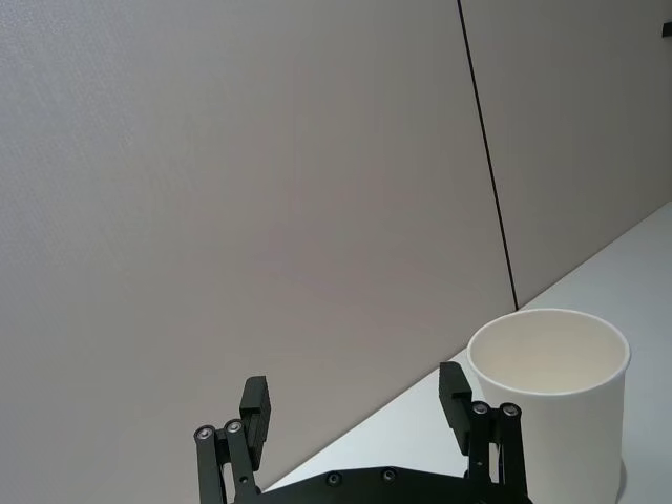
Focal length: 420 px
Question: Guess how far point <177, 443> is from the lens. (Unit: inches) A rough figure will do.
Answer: 12 inches

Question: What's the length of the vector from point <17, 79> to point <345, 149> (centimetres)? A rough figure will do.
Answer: 22 centimetres

